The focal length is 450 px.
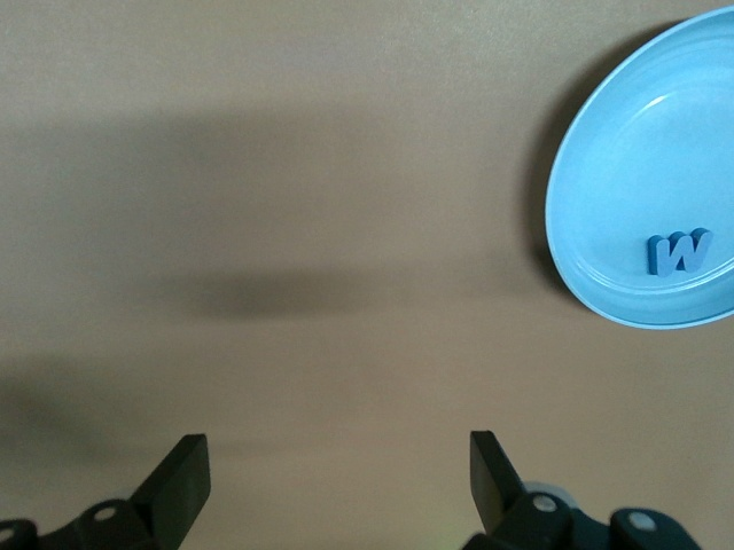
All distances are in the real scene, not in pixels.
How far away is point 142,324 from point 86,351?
0.168 ft

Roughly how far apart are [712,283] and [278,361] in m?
0.32

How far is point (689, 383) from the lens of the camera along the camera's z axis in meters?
0.36

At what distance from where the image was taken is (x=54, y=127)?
0.867 ft

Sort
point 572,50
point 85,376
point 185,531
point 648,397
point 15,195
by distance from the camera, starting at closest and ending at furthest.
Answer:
point 185,531
point 572,50
point 15,195
point 85,376
point 648,397

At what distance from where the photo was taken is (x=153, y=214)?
0.29m

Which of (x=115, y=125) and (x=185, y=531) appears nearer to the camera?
(x=185, y=531)

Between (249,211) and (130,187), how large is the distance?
7.6 centimetres

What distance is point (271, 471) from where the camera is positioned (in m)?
0.38

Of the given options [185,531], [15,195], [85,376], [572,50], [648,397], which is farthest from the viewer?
[648,397]

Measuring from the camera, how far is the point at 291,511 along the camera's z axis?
405 millimetres

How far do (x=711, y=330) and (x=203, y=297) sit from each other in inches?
15.03

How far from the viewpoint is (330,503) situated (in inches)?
15.84

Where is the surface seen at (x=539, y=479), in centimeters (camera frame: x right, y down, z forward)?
(15.4, 18.3, 39.8)

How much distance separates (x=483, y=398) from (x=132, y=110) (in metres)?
0.32

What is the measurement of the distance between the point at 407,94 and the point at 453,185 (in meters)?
0.06

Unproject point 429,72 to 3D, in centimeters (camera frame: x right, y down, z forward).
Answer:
(3.5, -12.0, 25.9)

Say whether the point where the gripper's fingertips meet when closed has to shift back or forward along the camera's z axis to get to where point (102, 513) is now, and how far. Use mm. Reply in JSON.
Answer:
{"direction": "back", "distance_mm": 62}

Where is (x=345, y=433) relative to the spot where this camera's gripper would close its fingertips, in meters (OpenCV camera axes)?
(-0.009, 0.071, 0.204)

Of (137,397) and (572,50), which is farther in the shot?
(137,397)

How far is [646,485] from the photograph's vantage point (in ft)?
1.33

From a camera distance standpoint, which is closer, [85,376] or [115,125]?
[115,125]

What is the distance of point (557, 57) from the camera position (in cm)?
25.7

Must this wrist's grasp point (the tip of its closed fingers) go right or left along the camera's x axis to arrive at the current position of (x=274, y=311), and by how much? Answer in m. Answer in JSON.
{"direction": "left", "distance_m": 0.057}

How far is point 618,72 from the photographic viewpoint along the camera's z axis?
23.7cm

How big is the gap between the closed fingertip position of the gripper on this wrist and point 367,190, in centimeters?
16.8

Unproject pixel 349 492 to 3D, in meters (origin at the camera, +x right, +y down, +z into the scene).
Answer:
(-0.018, 0.193, 0.397)
